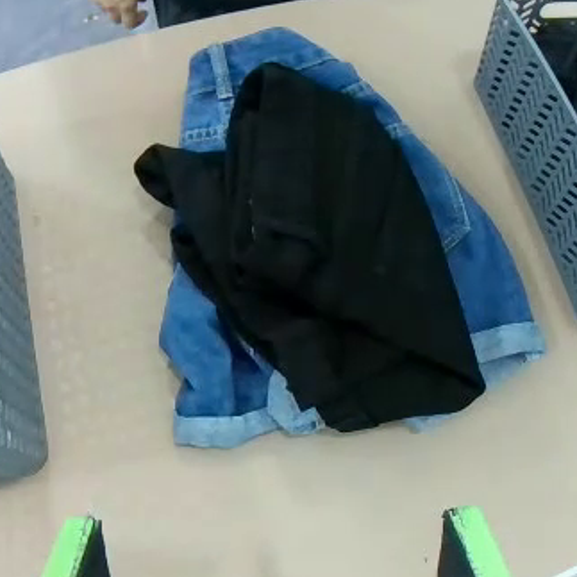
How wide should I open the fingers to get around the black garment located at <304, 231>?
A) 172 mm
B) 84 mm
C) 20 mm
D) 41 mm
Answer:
A
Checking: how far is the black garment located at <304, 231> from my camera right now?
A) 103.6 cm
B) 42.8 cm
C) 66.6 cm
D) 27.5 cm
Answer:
B
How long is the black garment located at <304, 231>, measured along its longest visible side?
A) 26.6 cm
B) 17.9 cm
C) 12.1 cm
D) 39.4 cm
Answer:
A
